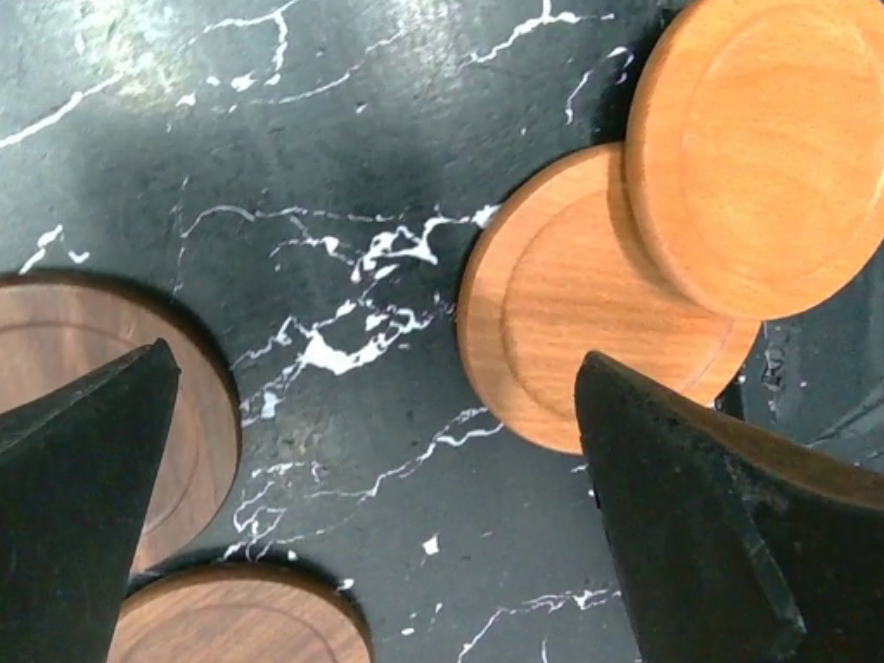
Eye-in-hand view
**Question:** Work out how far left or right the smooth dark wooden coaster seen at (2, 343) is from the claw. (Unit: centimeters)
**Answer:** I'd say 9.0 centimeters left.

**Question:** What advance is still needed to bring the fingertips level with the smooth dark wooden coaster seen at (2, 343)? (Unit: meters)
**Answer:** About 0.011 meters, forward only.

